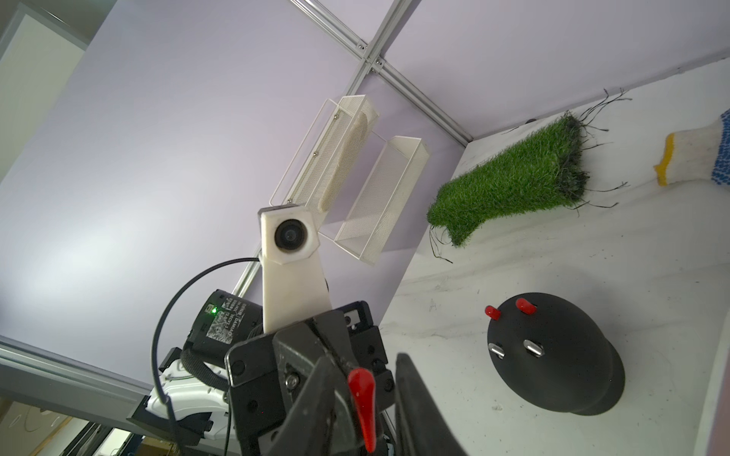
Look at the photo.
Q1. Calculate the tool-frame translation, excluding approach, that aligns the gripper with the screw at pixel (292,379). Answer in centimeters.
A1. The gripper should go 3.9 cm left and 5.1 cm down.

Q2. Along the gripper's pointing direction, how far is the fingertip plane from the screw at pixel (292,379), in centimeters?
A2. About 3.0 cm.

